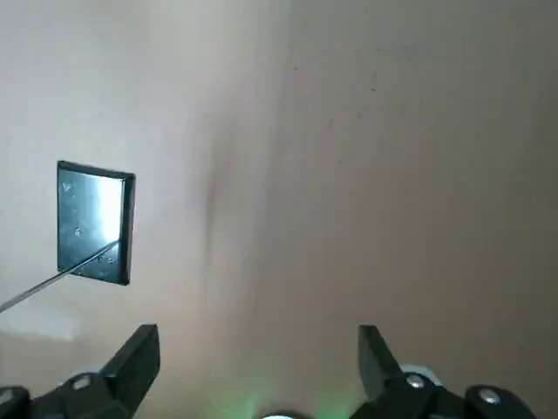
Would the spot at pixel (304, 122) be farther from the viewpoint than the spot at pixel (335, 319)? True or false?
false
I want to know how far the spot at pixel (260, 237) is from the camera.
~0.578 metres
which of the spot at pixel (507, 388) and the spot at pixel (38, 18) does the camera see from farther away
the spot at pixel (507, 388)
Give the depth of the spot at pixel (394, 188) relative to the camera.
~0.537 metres
Check whether the distance from the camera to the spot at pixel (171, 275) exceeds 0.3 metres. True or false?
true
For the log: distance between the spot at pixel (507, 388) and the spot at pixel (260, 237)?
~0.528 metres
